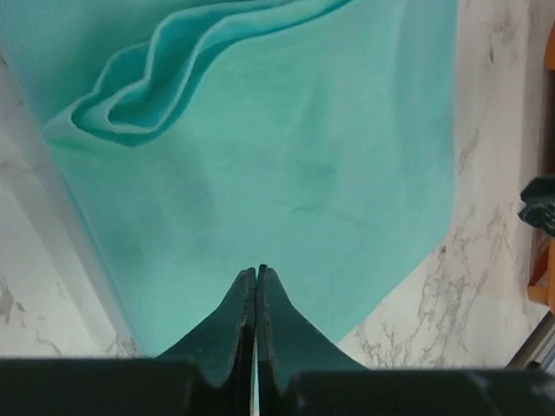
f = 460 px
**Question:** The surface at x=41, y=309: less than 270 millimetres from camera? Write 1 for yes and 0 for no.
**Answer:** 1

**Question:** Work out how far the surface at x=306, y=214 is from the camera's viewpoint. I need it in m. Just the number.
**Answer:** 0.220

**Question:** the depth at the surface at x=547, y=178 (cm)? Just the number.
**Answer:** 23.7

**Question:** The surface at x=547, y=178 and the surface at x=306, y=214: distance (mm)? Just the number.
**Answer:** 127

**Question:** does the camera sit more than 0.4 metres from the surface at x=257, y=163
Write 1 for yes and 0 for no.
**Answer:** 0

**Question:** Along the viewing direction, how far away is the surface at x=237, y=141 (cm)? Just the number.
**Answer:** 18.8

